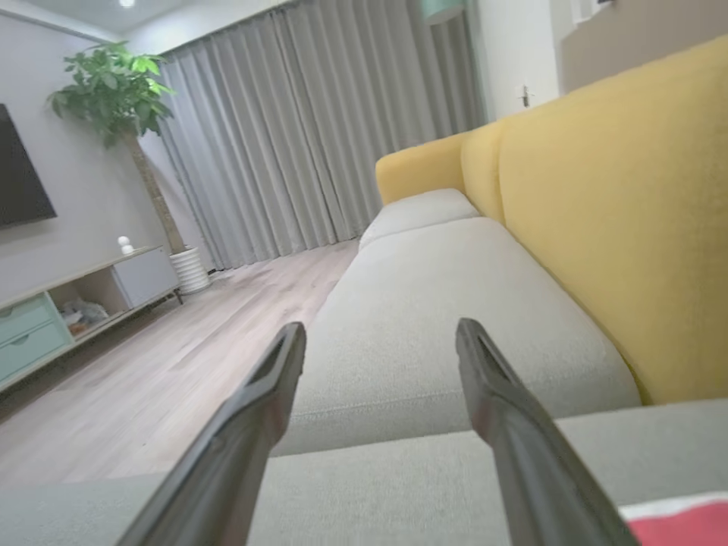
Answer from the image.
**Question:** Distance of pixel (x=343, y=256) from camera < 2 meters?
**Answer:** No.

**Question:** distance from pixel (x=28, y=201) to pixel (x=69, y=374)? Use m. Tell me briefly.
**Answer:** approx 1.10 meters

**Question:** How far back from pixel (x=184, y=344) is pixel (x=36, y=59) along the optical axis? Use m. Tell me briefly.
**Answer:** 0.64 meters more distance.

**Question:** What is the distance between the camera and pixel (x=28, y=201)? Use m. Tell me briefly.
**Answer:** I'd say 2.30 meters.

**Question:** Which is closest to the camera between pixel (x=116, y=167) and pixel (x=48, y=318)? Tell me briefly.
**Answer:** Pretty sure it's pixel (x=48, y=318).

**Question:** What depth would a depth sensor at the camera report for pixel (x=69, y=374)? Use m. Tell me briefly.
**Answer:** That's 2.08 meters.

**Question:** how far is it pixel (x=48, y=318) to pixel (x=36, y=59)
Use m. Tell me briefly.
**Answer:** Just about 1.97 meters.

